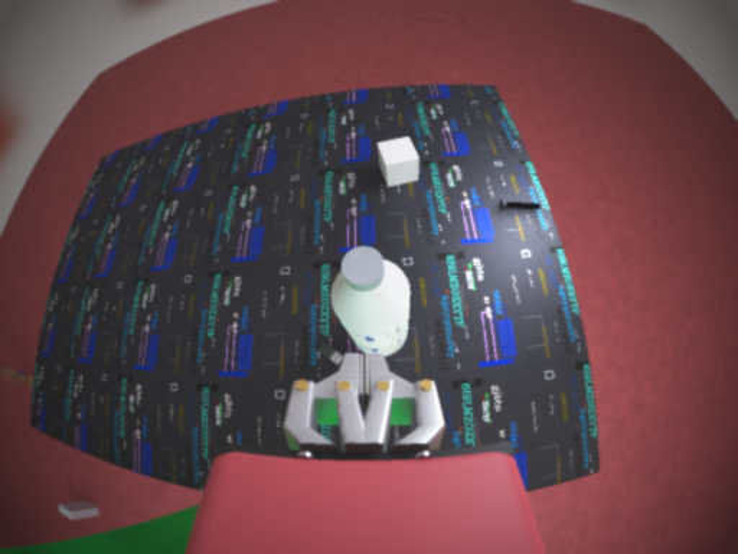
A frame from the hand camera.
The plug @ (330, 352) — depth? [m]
Estimated at 0.377 meters.
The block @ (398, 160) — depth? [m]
Estimated at 0.435 meters.
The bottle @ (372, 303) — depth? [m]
Estimated at 0.245 meters.
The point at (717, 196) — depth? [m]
Estimated at 1.331 meters.
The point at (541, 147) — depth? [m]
Estimated at 1.561 meters.
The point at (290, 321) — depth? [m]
Estimated at 0.408 meters.
